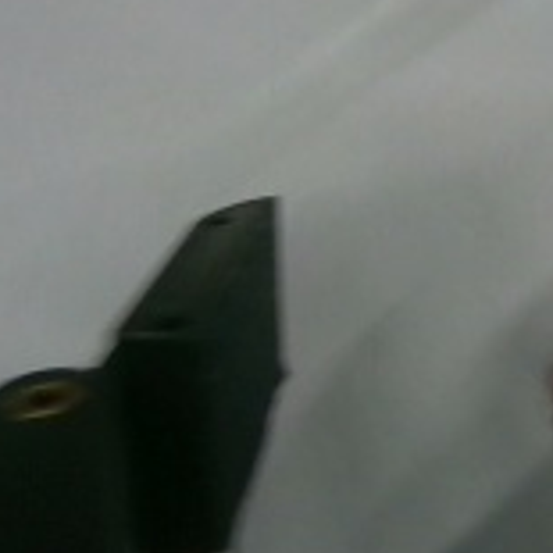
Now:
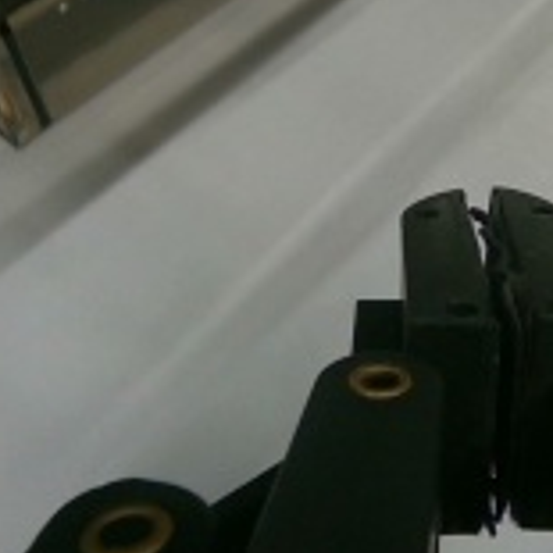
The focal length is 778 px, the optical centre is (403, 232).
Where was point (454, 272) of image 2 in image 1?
on the gripper
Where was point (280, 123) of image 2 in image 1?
out of view
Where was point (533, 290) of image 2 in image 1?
on the gripper
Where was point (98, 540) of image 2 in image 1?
on the gripper
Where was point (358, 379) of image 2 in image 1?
on the gripper
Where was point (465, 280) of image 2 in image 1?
on the gripper
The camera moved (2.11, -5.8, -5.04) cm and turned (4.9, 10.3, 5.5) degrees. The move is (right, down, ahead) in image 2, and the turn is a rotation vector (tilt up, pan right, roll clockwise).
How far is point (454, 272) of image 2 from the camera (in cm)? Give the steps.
In image 1: it moves with the camera, so can't triangulate
Depth ≈ 8.9 cm
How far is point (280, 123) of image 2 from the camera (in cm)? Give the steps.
In image 1: out of view, so can't triangulate
Depth ≈ 24.4 cm
